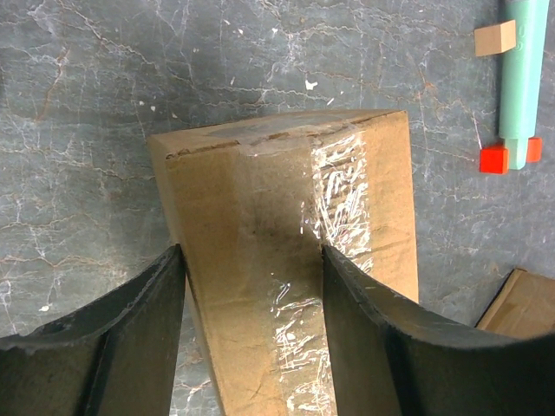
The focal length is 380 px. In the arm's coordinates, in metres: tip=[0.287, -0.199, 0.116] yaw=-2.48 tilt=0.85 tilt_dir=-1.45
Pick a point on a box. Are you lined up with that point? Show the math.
Box: pixel (542, 305)
Going straight down, the gripper lands at: (253, 256)
Error right in the image ≈ 0.421 m
Error up in the image ≈ -0.146 m
Image right, in the arm's axes = (cos(yaw), sin(yaw)) = (cos(-2.48), sin(-2.48)) = (-0.789, -0.614)
Image up, in the arm's axes = (-sin(yaw), cos(yaw)) = (0.614, -0.789)
Move = error right * image right + error up * image up = 0.421 * (-0.789, -0.614) + (-0.146) * (0.614, -0.789) = (-0.422, -0.143) m
Target = tip + move = (0.287, -0.199) + (-0.422, -0.143) = (-0.135, -0.342) m
Length of the move = sqrt((-0.422)^2 + (-0.143)^2) = 0.446 m
Lined up (within 0.02 m)? 0.446 >= 0.02, so no
